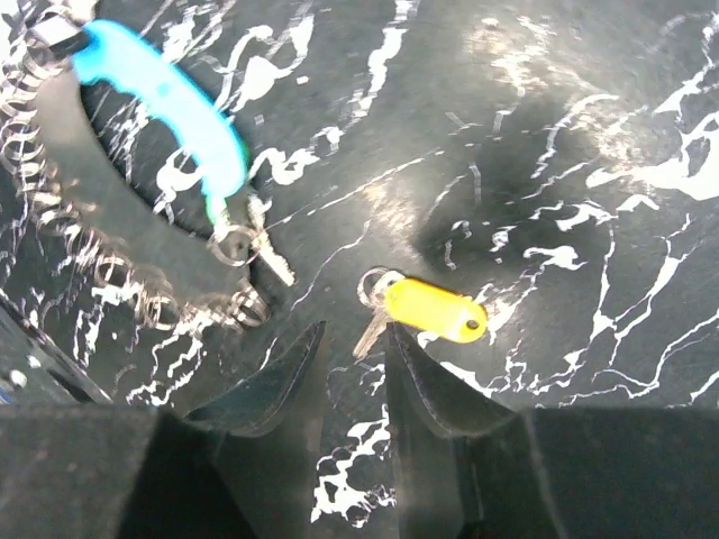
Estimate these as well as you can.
Operator: camera frame is x right, y down, z forward. where is the yellow-orange key, in cm?
Robot: (2.7, 1.4, 20.8)
Operator: Give the coordinates of the blue grip relative to where the fingertips meet when the gripper is closed, in cm, camera axes x right, y down, z forward.
Robot: (-11.8, -12.7, 6.8)
